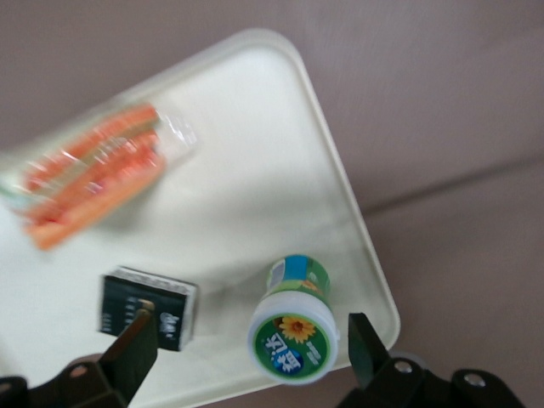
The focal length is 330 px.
how far away is point [244, 158] from the camera in this shot
[1] 25.2 centimeters
[2] 42.3 centimeters
1
Which object has the greater depth, the green gum at [293, 340] or the cream tray at [255, 196]?
[1] the green gum
[2] the cream tray
2
How much is the distance from the cream tray at [255, 196] to the green gum at [293, 340]?
[1] 11.3 centimeters
[2] 7.1 centimeters
1
